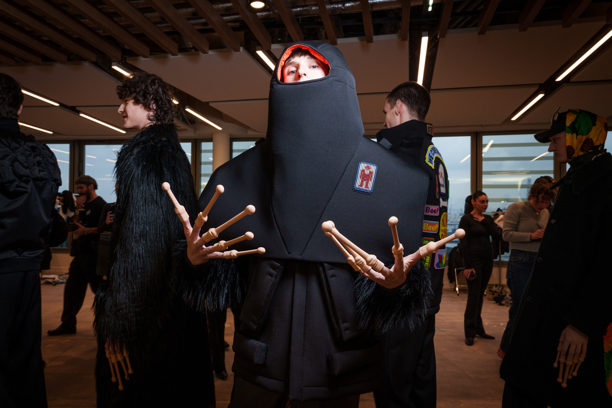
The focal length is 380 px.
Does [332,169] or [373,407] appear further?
[373,407]

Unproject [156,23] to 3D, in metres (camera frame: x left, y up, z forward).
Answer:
(1.28, 1.54, 3.23)

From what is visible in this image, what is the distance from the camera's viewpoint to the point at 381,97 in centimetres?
454

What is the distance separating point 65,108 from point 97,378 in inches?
206

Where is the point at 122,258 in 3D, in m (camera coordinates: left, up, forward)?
(0.60, -0.18, 1.24)

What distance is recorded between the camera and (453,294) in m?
6.14

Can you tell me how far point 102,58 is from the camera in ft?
13.0

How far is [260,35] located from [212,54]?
618mm

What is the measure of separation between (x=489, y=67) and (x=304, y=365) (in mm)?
3655

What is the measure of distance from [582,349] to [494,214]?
5393 mm

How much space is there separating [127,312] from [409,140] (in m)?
1.20

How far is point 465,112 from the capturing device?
5.23 m

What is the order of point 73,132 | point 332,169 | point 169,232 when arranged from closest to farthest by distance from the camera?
point 332,169, point 169,232, point 73,132

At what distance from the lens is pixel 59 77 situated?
4.06 metres

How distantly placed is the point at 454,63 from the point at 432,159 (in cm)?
248

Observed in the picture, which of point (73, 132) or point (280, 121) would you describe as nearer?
point (280, 121)

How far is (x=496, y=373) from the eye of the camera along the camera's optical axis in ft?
9.18

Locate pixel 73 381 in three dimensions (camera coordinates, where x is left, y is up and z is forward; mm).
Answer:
(1555, -1187, 2521)

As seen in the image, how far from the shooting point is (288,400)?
92 cm

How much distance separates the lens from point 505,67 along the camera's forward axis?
359cm

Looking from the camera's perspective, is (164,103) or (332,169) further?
(164,103)

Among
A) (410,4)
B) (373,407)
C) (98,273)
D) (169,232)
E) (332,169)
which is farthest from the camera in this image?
(410,4)

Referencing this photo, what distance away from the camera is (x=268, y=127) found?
2.92 feet
